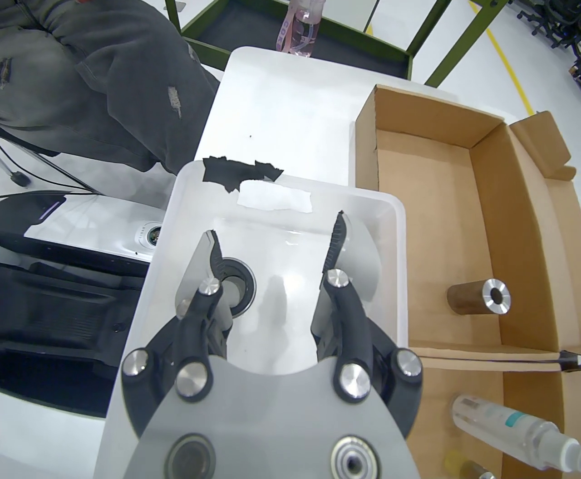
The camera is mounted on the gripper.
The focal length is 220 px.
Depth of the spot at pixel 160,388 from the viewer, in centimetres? 6.4cm or so.
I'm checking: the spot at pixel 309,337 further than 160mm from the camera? yes
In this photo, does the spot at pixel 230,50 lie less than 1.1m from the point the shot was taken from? yes
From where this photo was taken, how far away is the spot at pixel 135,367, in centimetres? Maybe 6.5cm.
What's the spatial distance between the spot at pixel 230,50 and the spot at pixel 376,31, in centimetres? My estimate is 153.0cm.
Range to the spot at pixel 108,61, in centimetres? Estimated at 31.5cm.
